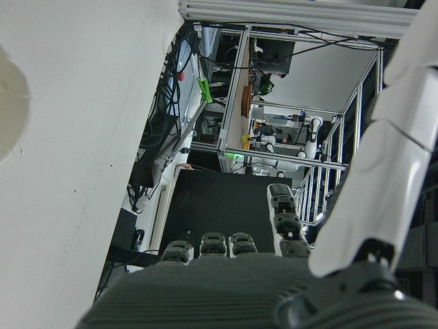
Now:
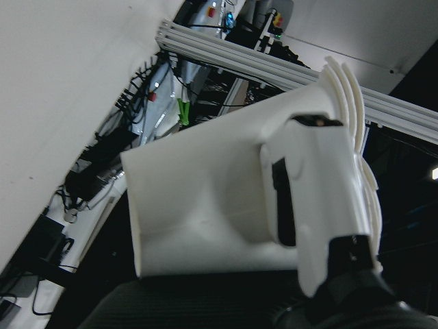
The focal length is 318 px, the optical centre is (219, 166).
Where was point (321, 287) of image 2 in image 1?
on the gripper
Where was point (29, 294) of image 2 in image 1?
hidden
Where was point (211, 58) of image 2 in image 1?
[239, 14]
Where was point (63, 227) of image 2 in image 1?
[136, 217]
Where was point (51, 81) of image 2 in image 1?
[110, 65]
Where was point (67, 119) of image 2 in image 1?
[126, 103]
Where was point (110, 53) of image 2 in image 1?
[147, 31]
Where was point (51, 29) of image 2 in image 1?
[102, 10]
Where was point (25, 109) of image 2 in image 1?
[96, 95]
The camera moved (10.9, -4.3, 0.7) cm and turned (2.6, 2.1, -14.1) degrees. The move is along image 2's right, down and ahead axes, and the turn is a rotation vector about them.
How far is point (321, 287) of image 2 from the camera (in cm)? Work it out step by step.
Same point in image 1: it moves with the camera, so can't triangulate
Estimated depth ≈ 11.9 cm
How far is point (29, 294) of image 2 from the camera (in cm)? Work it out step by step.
Same point in image 1: hidden, so can't triangulate
Estimated depth ≈ 72.2 cm
